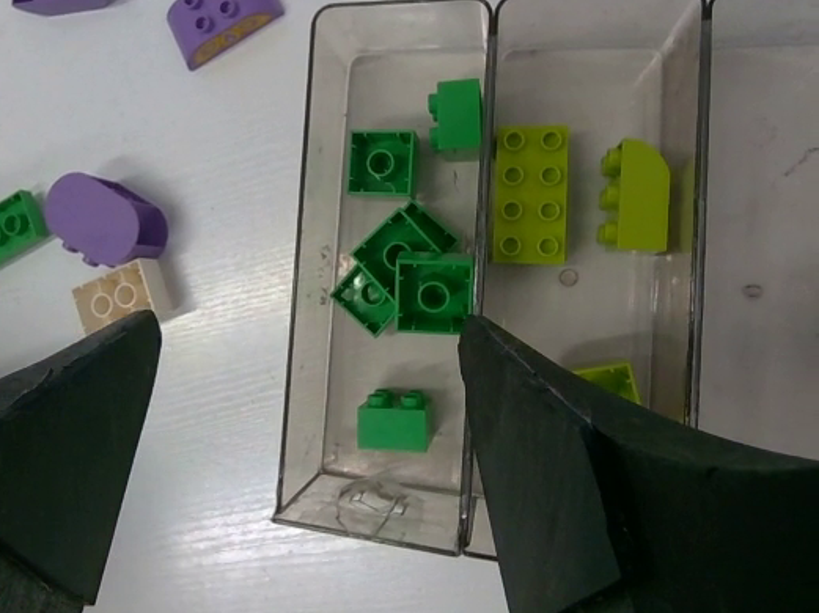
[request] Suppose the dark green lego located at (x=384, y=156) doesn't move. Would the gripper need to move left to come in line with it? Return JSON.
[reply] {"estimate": false}
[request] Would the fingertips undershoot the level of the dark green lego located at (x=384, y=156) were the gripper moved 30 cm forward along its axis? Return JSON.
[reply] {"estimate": false}
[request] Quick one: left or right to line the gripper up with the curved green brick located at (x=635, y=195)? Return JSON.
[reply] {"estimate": "right"}
